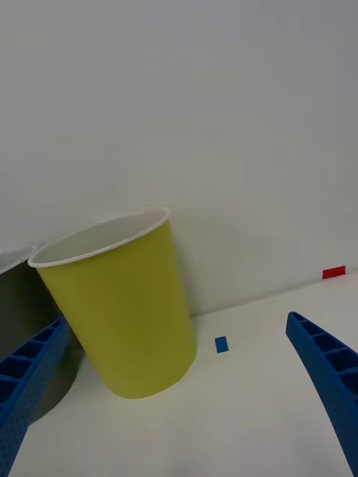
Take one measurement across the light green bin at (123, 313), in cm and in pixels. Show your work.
True size: about 28.4 cm
Opposite edges: (94, 226), (156, 392)
Apparent size = sqrt((156 - 94)^2 + (392 - 226)^2) = 177 px
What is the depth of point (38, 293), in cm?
42.6
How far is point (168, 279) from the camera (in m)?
0.38
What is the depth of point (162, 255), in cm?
36.9
